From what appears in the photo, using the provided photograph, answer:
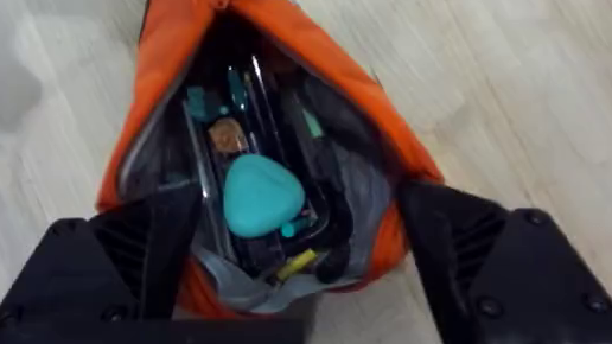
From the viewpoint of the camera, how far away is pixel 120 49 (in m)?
0.27

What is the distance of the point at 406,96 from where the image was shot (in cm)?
27.8

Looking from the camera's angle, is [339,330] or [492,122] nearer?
[339,330]

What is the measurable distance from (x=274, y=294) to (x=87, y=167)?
0.451 ft

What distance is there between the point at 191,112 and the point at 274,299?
0.11m

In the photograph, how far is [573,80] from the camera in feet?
0.94

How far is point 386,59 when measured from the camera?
0.28 m

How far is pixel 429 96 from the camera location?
0.915 feet

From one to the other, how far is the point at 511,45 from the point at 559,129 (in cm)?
6.3

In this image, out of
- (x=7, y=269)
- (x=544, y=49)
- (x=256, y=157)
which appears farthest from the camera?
(x=544, y=49)

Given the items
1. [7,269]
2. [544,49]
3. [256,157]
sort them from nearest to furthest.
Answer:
[256,157] → [7,269] → [544,49]

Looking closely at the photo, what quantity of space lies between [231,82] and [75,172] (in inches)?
4.47

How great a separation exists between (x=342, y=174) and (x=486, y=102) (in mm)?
116

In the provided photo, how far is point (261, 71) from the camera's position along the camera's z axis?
0.24 meters

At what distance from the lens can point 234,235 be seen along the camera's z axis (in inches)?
8.91

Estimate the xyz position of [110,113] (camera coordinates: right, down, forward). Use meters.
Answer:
(-0.121, -0.037, 0.266)

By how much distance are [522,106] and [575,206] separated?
0.07 m

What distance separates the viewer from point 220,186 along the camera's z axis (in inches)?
9.14

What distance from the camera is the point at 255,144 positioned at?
0.23 m

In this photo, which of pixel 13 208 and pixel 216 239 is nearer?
pixel 216 239

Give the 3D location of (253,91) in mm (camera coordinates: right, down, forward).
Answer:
(-29, -44, 236)

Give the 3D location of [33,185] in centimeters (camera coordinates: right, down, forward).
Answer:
(-16.4, 0.8, 25.7)

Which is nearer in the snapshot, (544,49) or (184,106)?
(184,106)
